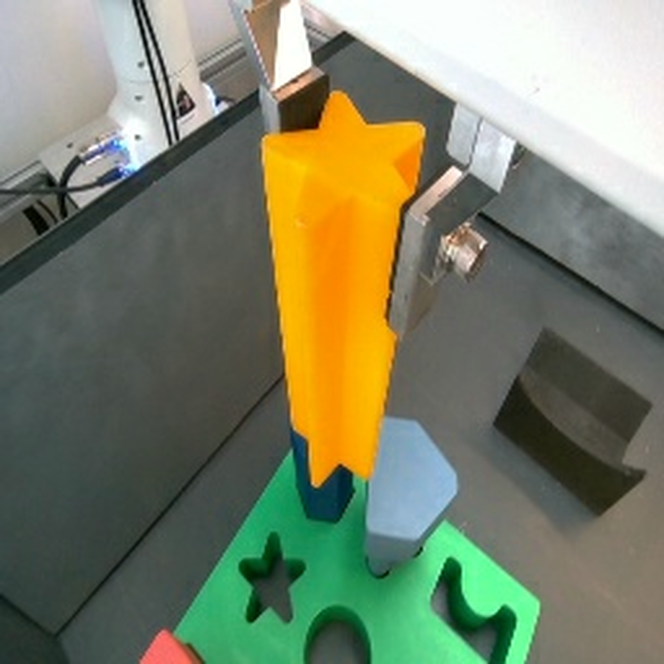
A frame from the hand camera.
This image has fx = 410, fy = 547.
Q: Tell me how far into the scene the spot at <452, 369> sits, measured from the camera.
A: 492 millimetres
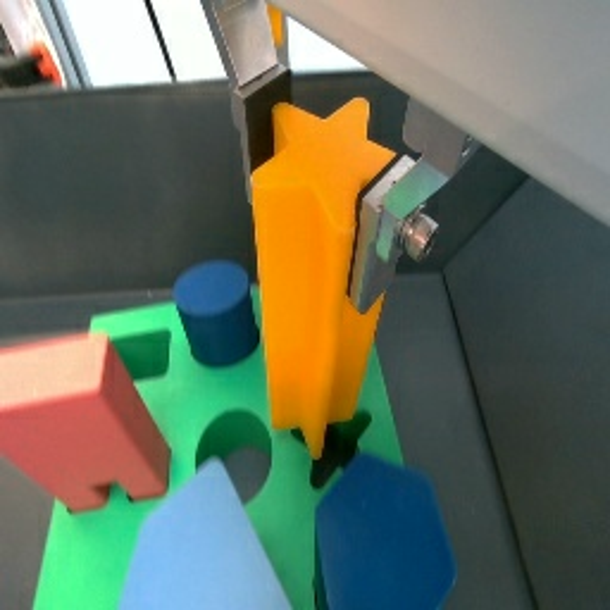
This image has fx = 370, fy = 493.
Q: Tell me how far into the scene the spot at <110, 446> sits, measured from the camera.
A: 194 millimetres
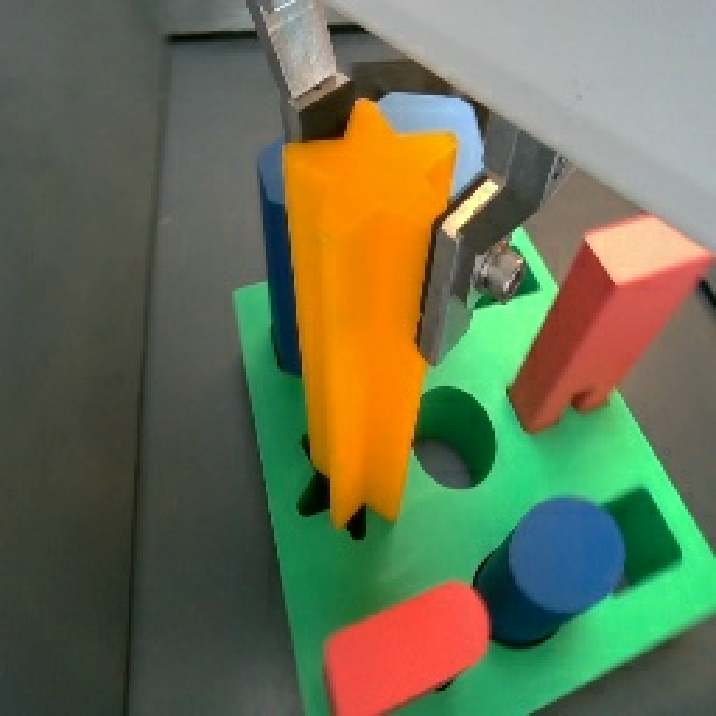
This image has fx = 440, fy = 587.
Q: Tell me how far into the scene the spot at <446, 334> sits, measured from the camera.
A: 121 millimetres
